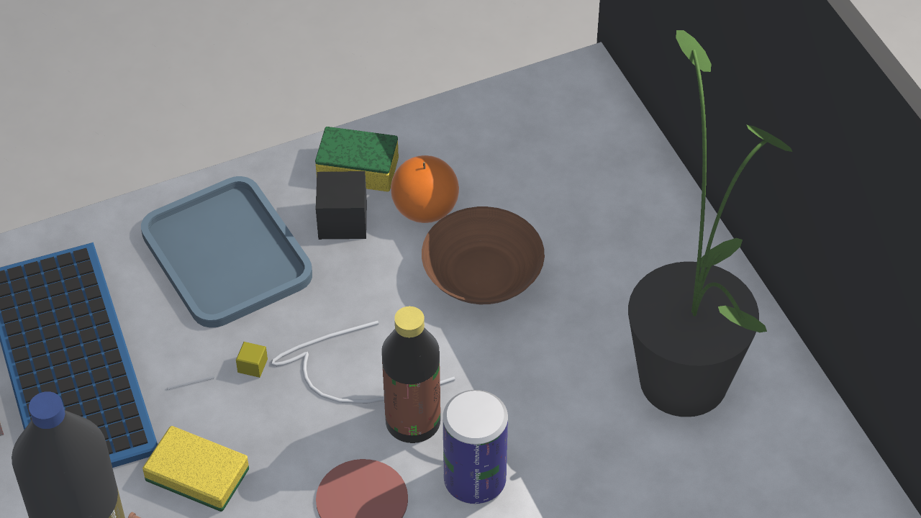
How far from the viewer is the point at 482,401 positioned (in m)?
2.050

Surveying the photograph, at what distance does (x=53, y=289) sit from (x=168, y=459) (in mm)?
277

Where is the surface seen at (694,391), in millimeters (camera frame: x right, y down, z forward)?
(247, 139, 2127)

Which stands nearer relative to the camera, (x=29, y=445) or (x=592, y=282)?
(x=29, y=445)

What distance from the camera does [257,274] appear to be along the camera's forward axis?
2.304 m

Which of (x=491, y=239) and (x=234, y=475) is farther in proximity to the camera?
(x=491, y=239)

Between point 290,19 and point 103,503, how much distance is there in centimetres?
176.8

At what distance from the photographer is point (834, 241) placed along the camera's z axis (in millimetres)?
2089

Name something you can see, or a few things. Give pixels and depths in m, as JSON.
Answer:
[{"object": "bottle", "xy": [411, 378], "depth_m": 2.071}, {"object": "keyboard", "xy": [73, 347], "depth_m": 2.223}]

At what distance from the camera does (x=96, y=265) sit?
2.299m

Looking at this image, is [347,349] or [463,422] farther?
[347,349]

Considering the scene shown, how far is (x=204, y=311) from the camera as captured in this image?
227.1 centimetres

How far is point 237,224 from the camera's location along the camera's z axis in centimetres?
235.1

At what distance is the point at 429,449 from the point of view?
7.082 feet

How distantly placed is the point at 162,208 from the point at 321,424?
13.89 inches

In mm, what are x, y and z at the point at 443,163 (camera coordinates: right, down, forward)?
(-19, -110, 2326)

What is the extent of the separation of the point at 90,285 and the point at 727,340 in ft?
2.364

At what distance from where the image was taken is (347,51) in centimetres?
349.9
